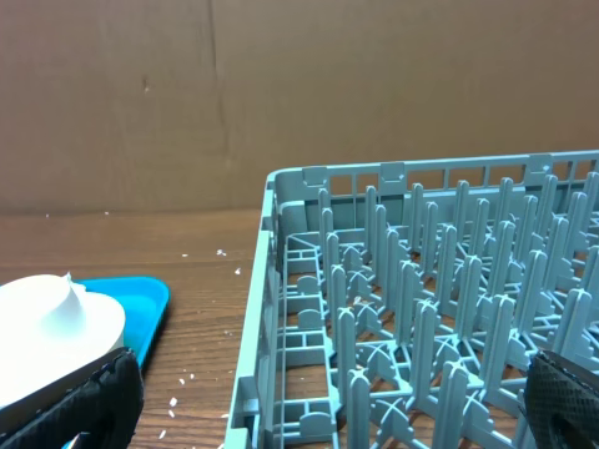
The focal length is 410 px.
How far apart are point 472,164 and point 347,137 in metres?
0.190

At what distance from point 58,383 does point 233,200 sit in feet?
1.917

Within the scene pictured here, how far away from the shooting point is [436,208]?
45.9 cm

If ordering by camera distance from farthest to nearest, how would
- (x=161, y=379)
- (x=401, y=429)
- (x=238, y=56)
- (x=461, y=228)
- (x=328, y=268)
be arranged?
(x=238, y=56)
(x=461, y=228)
(x=328, y=268)
(x=161, y=379)
(x=401, y=429)

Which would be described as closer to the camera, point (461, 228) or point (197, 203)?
point (461, 228)

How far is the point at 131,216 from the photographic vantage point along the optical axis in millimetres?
660

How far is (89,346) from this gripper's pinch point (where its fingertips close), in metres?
0.274

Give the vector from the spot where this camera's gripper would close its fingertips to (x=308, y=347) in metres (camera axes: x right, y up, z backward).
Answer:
(0.001, -0.071, -0.253)

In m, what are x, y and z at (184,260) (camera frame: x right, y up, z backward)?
(-0.144, -0.045, -0.524)

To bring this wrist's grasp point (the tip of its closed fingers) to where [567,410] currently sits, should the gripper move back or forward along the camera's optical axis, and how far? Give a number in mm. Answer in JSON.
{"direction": "back", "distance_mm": 19}

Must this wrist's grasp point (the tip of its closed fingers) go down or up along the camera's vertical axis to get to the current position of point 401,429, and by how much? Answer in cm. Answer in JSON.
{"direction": "down", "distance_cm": 10.5}

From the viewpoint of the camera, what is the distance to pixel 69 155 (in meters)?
0.637

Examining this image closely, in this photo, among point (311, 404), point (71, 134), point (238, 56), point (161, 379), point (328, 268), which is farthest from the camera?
point (71, 134)

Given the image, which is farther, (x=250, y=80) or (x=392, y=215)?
(x=250, y=80)

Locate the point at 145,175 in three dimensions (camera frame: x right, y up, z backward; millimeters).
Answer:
(-236, 76, -644)

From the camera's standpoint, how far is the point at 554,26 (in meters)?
0.516

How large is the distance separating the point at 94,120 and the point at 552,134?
2.232 ft

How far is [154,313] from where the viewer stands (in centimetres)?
41.9

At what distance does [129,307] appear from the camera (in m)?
0.434

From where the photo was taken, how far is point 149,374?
352 millimetres

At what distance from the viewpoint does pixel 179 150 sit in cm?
62.3

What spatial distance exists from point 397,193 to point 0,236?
57.6 cm

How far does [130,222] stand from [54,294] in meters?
0.343

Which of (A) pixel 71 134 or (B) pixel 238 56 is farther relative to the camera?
(A) pixel 71 134

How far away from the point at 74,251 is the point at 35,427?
0.565 meters

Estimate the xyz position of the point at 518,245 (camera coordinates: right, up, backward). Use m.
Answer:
(0.251, -0.024, -0.443)

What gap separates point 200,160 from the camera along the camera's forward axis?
2.060 feet
